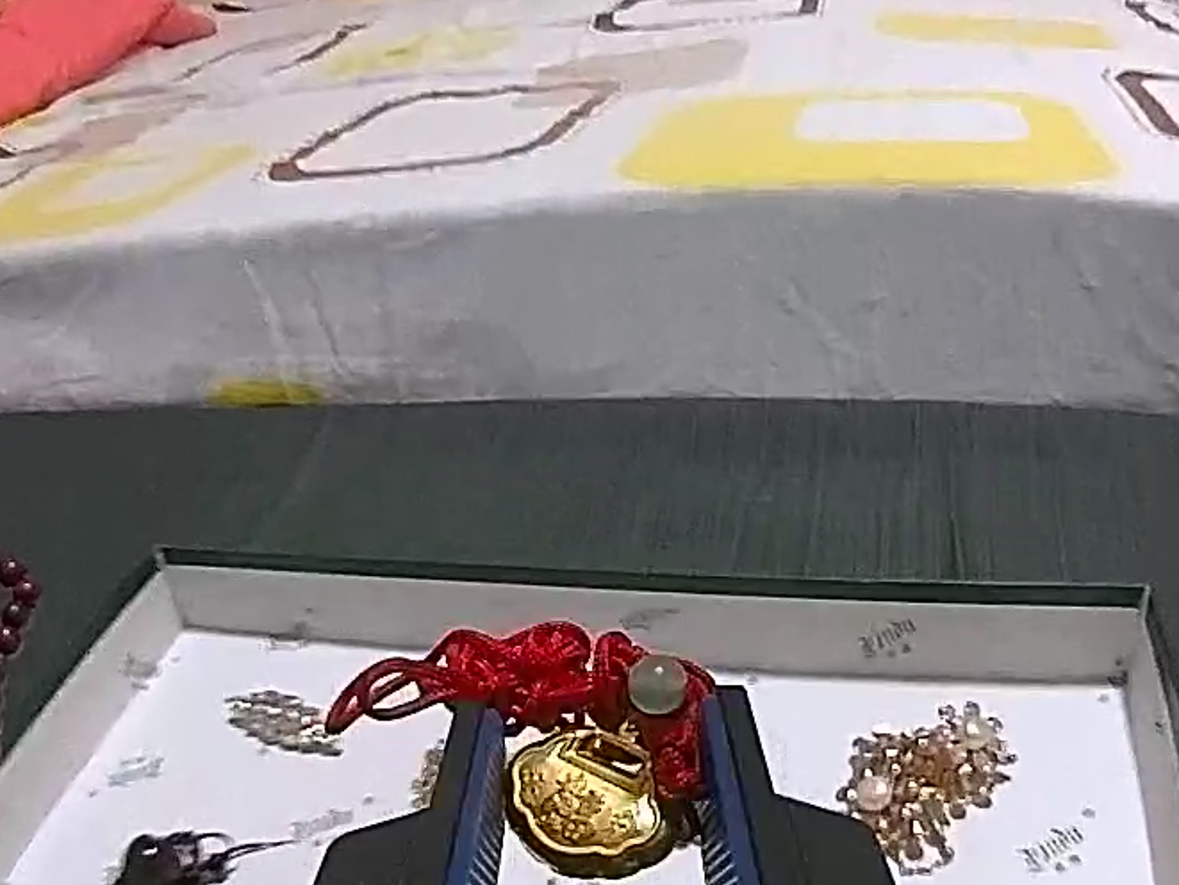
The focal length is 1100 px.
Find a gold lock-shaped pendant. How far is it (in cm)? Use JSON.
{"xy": [582, 793], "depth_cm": 12.4}
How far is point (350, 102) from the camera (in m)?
0.861
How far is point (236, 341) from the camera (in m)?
0.595
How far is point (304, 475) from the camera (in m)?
0.506
